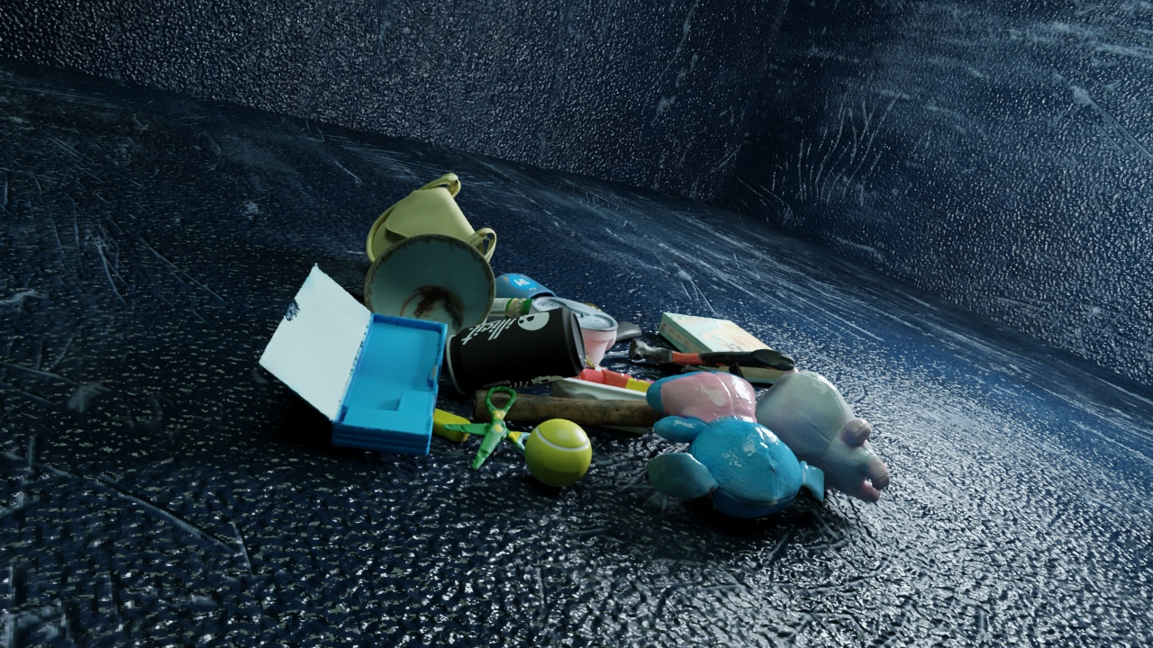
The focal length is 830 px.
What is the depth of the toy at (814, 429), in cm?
96.4
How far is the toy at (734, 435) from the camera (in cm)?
88.3
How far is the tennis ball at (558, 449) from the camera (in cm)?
80.4
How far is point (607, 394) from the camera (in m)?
0.958
